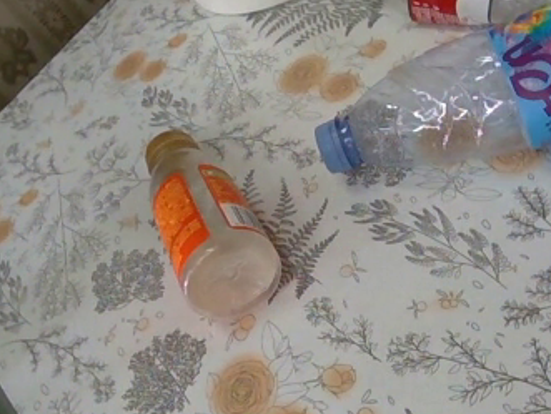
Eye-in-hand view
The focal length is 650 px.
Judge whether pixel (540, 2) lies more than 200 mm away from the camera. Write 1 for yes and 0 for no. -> 1
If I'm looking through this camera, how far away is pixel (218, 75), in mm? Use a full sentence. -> In camera coordinates, pixel (218, 75) has a depth of 557 mm.
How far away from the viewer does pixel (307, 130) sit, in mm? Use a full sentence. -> From the viewpoint of this photo, pixel (307, 130) is 464 mm away.
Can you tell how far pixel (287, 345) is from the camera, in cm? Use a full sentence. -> The distance between the lens and pixel (287, 345) is 36.6 cm.
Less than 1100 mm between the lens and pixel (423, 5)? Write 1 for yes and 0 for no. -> 1
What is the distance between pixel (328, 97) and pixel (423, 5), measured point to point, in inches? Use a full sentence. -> Taking depth into account, pixel (328, 97) and pixel (423, 5) are 3.5 in apart.
